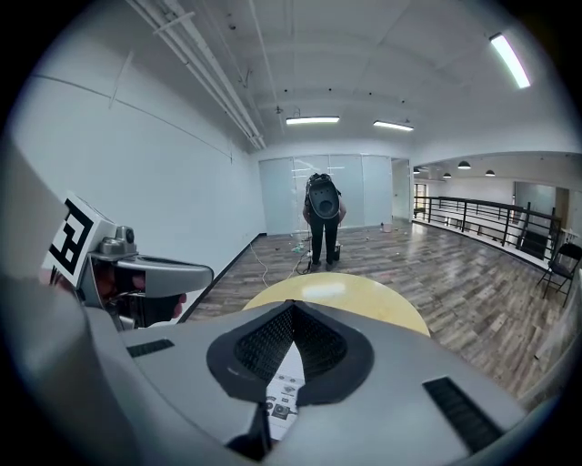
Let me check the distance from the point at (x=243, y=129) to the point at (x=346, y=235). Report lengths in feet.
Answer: 11.3 feet
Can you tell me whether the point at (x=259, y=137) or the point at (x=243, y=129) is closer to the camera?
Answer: Looks like the point at (x=243, y=129).
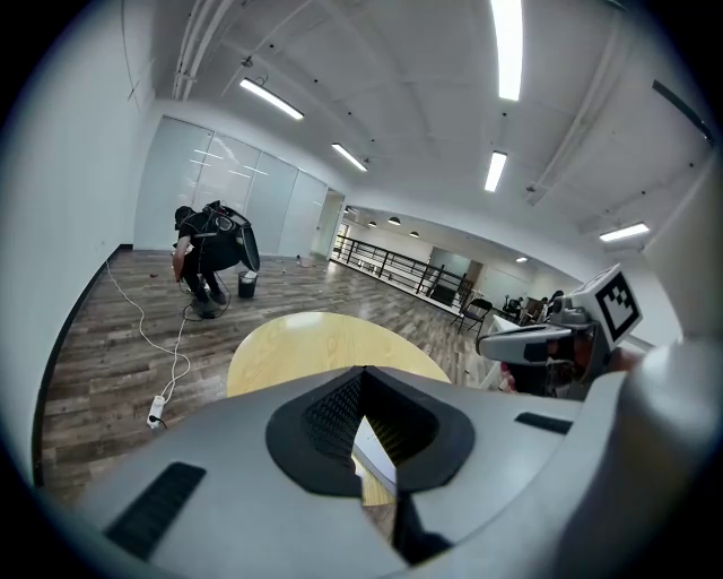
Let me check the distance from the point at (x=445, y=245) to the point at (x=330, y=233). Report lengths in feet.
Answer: 11.7 feet
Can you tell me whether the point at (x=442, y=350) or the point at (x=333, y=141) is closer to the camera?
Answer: Looks like the point at (x=442, y=350).
